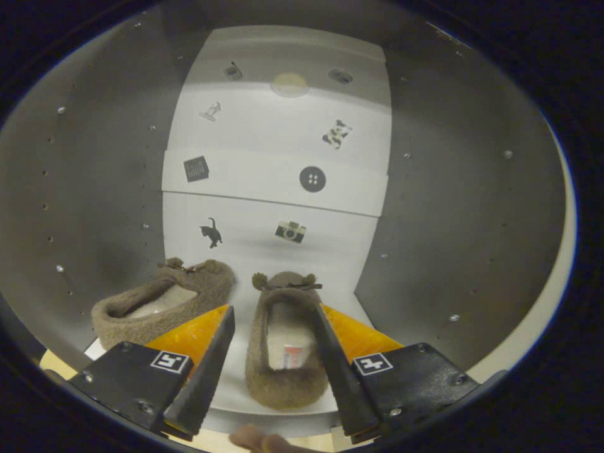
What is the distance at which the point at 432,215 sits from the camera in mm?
190

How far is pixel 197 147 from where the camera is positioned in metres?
0.258

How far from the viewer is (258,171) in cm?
27.9

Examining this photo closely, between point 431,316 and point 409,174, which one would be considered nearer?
point 431,316

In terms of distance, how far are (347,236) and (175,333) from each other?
0.904 ft

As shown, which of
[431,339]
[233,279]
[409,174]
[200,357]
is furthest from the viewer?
[233,279]

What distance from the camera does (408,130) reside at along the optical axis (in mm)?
231

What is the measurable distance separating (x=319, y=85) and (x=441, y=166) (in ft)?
0.755

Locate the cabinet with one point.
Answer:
(85,207)

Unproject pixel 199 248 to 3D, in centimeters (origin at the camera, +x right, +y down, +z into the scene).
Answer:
(-16.2, 3.9, 29.8)

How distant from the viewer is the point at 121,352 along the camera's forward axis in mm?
47

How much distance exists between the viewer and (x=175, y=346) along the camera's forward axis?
0.073 meters

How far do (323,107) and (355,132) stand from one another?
0.065 meters

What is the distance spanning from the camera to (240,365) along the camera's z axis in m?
0.164

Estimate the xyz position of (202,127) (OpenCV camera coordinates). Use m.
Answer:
(-0.142, -0.175, 0.251)

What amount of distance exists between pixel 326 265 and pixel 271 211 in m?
0.132

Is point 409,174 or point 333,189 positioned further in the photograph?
point 333,189

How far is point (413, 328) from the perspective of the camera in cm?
17.4
